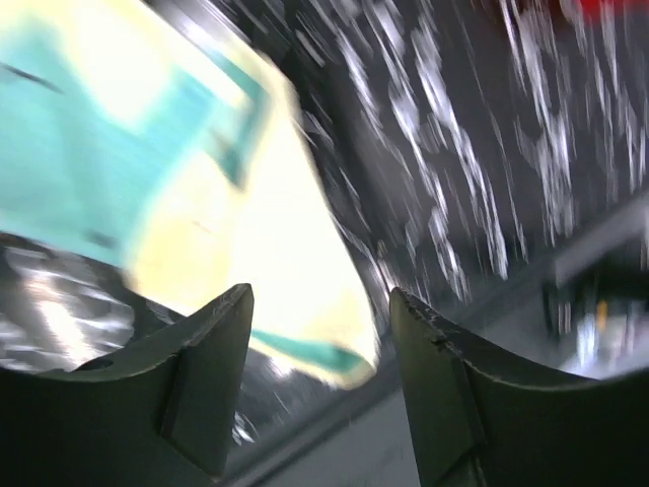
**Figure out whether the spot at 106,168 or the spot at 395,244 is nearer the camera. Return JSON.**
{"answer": "spot at 106,168"}

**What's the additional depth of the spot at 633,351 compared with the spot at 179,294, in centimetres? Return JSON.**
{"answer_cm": 24.8}

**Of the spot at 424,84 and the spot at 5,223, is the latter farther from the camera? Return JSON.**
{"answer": false}

